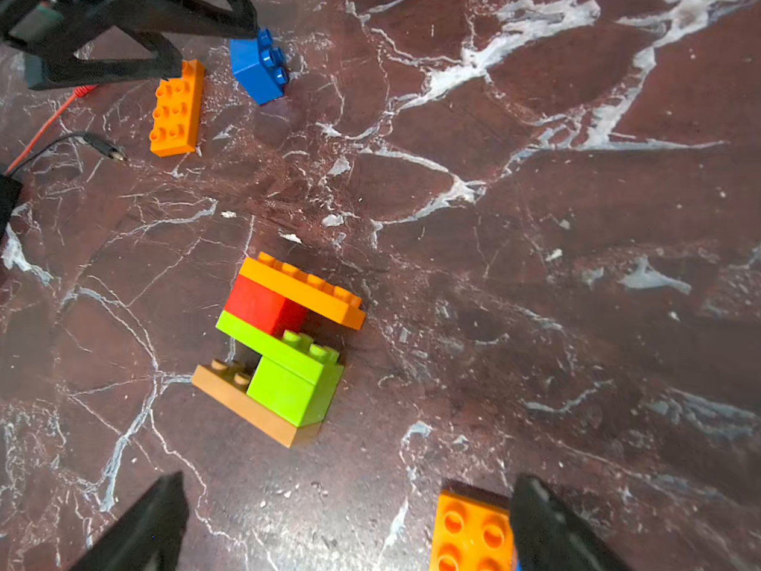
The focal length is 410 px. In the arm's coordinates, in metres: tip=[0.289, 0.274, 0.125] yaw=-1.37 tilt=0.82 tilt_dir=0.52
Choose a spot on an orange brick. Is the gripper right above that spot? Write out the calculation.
Orange brick: pixel (472, 545)
Spot straight below the gripper: (420, 447)
Error right in the picture ≈ 0.022 m
Error up in the picture ≈ -0.034 m
Picture right, in the arm's axes = (cos(yaw), sin(yaw)) = (cos(-1.37), sin(-1.37)) = (0.199, -0.980)
Picture up, in the arm's axes = (-sin(yaw), cos(yaw)) = (0.980, 0.199)
Move = error right × picture right + error up × picture up = 0.022 × (0.199, -0.980) + (-0.034) × (0.980, 0.199) = (-0.029, -0.028) m
Target = tip + move = (0.289, 0.274) + (-0.029, -0.028) = (0.260, 0.246) m
Length of the move = √((-0.029)² + (-0.028)²) = 0.040 m
Lined up (within 0.02 m)? 0.040 ≥ 0.02, so no
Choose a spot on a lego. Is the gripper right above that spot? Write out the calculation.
Lego: pixel (179, 93)
Spot straight below the gripper: (420, 447)
Error right in the picture ≈ -0.154 m
Error up in the picture ≈ 0.211 m
Picture right, in the arm's axes = (cos(yaw), sin(yaw)) = (cos(-1.37), sin(-1.37)) = (0.199, -0.980)
Picture up, in the arm's axes = (-sin(yaw), cos(yaw)) = (0.980, 0.199)
Move = error right × picture right + error up × picture up = -0.154 × (0.199, -0.980) + 0.211 × (0.980, 0.199) = (0.176, 0.193) m
Target = tip + move = (0.289, 0.274) + (0.176, 0.193) = (0.465, 0.467) m
Length of the move = √(0.176² + 0.193²) = 0.261 m
Lined up (within 0.02 m)? 0.261 ≥ 0.02, so no
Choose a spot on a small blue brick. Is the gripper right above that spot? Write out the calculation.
Small blue brick: pixel (255, 57)
Spot straight below the gripper: (420, 447)
Error right in the picture ≈ -0.083 m
Error up in the picture ≈ 0.204 m
Picture right, in the arm's axes = (cos(yaw), sin(yaw)) = (cos(-1.37), sin(-1.37)) = (0.199, -0.980)
Picture up, in the arm's axes = (-sin(yaw), cos(yaw)) = (0.980, 0.199)
Move = error right × picture right + error up × picture up = -0.083 × (0.199, -0.980) + 0.204 × (0.980, 0.199) = (0.183, 0.122) m
Target = tip + move = (0.289, 0.274) + (0.183, 0.122) = (0.472, 0.396) m
Length of the move = √(0.183² + 0.122²) = 0.220 m
Lined up (within 0.02 m)? 0.220 ≥ 0.02, so no
